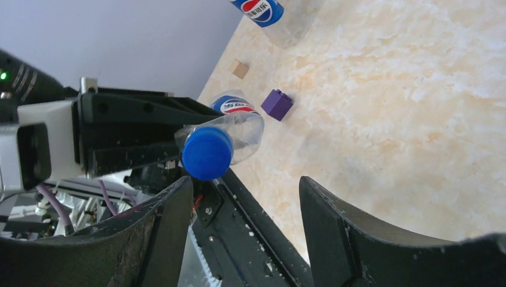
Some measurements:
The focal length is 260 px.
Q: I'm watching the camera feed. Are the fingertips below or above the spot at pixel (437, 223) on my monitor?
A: above
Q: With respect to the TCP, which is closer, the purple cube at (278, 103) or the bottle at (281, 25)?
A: the purple cube
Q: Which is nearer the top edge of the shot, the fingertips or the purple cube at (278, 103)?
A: the purple cube at (278, 103)
